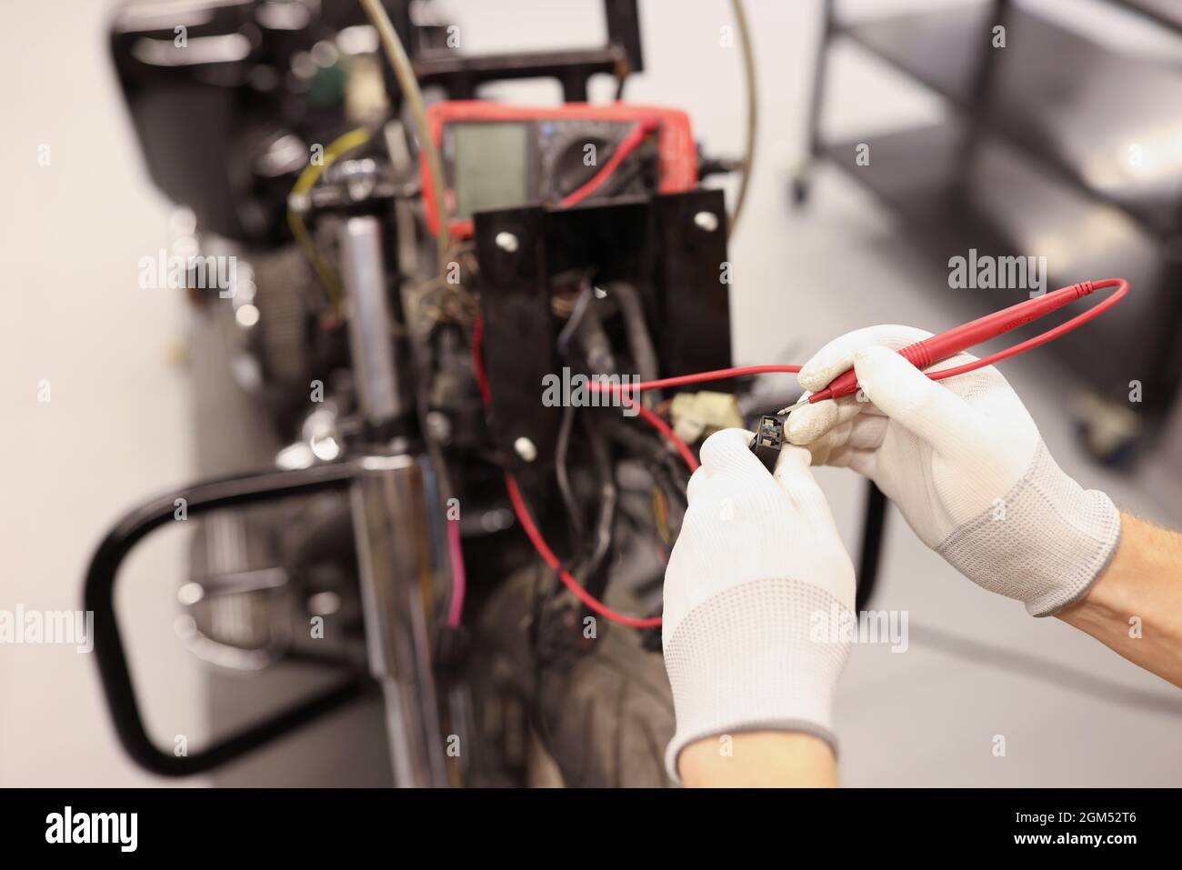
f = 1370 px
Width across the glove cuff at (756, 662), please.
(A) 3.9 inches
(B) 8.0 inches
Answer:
(A) 3.9 inches
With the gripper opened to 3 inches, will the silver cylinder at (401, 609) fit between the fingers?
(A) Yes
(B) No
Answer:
(A) Yes
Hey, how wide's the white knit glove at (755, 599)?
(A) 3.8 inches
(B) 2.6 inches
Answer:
(A) 3.8 inches
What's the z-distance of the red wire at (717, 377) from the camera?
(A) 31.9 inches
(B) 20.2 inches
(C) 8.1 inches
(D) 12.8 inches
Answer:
(A) 31.9 inches
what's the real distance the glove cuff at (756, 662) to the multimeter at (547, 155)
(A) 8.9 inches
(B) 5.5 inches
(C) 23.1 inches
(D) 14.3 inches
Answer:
(D) 14.3 inches
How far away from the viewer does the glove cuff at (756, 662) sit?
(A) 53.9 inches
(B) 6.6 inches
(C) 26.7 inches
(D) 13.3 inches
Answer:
(C) 26.7 inches
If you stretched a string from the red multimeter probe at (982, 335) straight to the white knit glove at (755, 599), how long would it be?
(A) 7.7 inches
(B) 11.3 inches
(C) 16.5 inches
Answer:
(A) 7.7 inches
